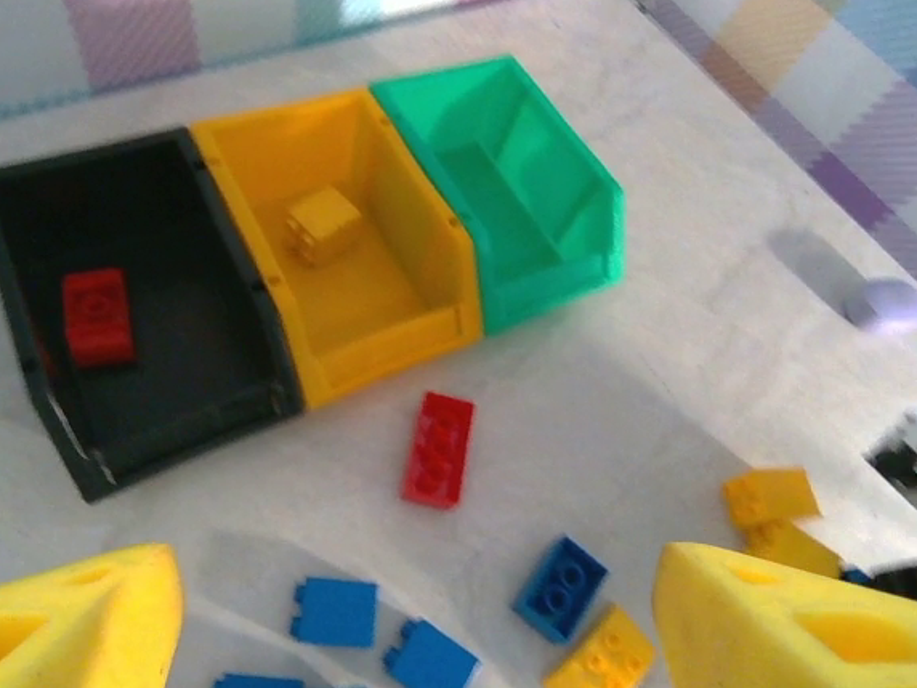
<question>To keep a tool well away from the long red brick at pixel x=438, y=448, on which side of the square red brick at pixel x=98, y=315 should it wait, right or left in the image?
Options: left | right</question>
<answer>left</answer>
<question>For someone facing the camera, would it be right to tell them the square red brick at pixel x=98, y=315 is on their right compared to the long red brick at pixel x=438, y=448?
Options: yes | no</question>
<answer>yes</answer>
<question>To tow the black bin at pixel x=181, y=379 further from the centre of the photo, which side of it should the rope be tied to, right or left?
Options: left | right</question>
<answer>left</answer>
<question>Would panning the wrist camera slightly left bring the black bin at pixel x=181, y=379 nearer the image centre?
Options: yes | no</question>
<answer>yes</answer>
